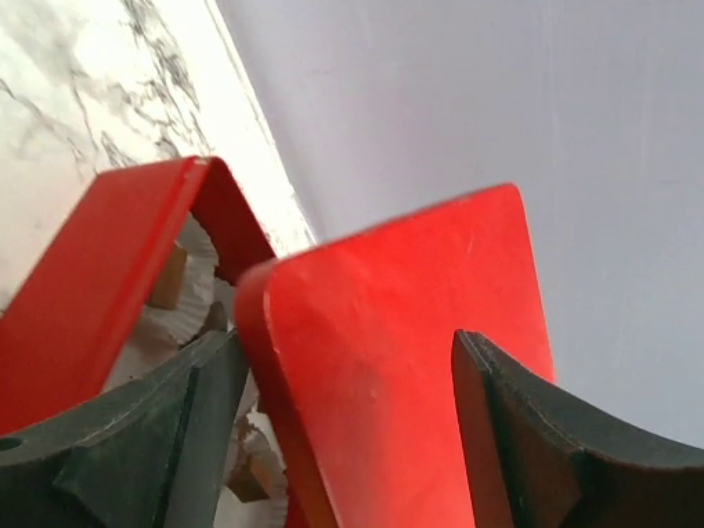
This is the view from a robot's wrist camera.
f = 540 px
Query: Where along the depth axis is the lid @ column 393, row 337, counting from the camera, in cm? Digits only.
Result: 17.5
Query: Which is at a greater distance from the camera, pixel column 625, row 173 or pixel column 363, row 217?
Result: pixel column 363, row 217
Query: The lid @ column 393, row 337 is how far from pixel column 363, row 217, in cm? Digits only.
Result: 37.2
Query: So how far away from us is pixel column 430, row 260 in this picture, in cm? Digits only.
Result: 20.0
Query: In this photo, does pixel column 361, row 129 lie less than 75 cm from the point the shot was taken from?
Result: yes
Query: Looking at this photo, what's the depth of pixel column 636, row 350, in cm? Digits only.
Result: 59.8
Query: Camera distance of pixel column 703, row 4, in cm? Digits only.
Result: 34.4
